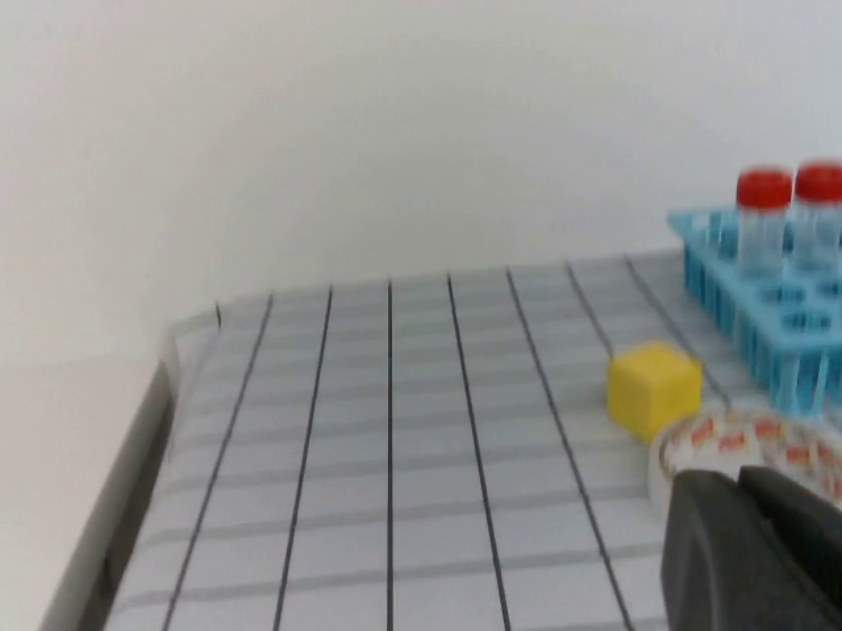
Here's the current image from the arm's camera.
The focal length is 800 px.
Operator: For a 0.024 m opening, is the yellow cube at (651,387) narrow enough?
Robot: No.
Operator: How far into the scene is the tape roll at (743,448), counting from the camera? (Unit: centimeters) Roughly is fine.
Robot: Around 43 cm.
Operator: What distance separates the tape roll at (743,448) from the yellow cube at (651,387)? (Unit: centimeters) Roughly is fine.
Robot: Around 6 cm.
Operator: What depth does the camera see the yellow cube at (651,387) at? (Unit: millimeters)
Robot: Around 427 mm.
